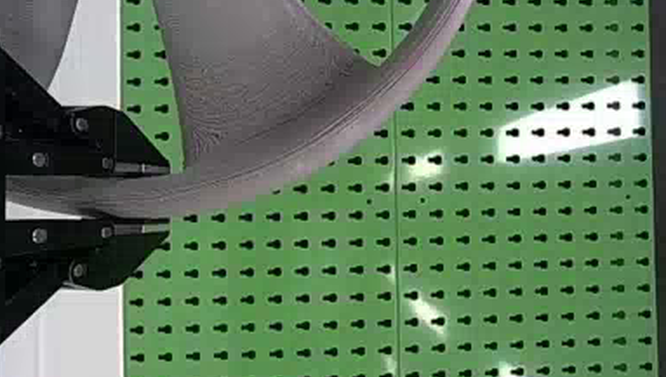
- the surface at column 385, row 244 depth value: 70 cm.
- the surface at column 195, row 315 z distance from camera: 66 cm.
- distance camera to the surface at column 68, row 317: 63 cm.
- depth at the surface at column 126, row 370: 65 cm.
